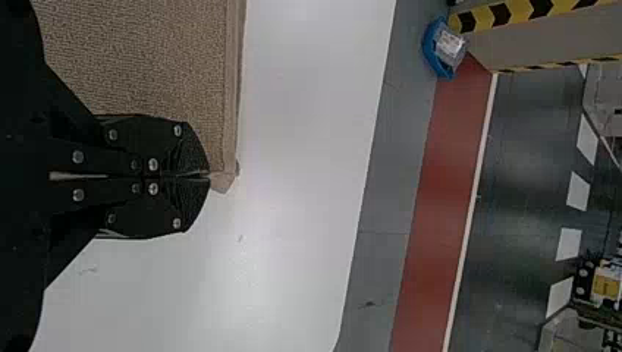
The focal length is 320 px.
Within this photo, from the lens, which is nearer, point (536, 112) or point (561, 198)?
point (536, 112)

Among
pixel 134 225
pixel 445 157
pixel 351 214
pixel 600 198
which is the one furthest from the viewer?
pixel 600 198

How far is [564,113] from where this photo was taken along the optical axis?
4307mm

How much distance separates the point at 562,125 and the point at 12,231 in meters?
5.54

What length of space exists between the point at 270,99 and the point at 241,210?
10.4 cm

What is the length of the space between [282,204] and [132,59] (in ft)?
0.57

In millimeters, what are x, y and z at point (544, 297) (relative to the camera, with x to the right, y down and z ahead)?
(3494, 1865, 4808)

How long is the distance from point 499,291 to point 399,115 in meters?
2.65

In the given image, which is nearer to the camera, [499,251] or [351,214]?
[351,214]

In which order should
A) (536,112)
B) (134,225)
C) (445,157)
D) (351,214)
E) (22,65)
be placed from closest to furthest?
(22,65) < (134,225) < (351,214) < (445,157) < (536,112)

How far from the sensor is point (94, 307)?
0.22 meters

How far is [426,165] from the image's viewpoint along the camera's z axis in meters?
2.04

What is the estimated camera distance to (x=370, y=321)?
5.985 feet

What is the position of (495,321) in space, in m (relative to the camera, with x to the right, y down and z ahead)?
(1.902, 1.563, 3.348)

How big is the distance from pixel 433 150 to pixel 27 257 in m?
2.17

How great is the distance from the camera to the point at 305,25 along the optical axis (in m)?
0.31

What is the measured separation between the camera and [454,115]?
2.21 m

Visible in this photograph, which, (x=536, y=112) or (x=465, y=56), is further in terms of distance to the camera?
(x=536, y=112)

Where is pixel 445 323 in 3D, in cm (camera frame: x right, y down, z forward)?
(103.3, 118.8, 252.5)

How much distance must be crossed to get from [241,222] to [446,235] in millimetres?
2355

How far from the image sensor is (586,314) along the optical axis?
20.194 feet

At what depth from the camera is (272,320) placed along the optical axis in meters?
0.32

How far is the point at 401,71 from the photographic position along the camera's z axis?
174.1 cm
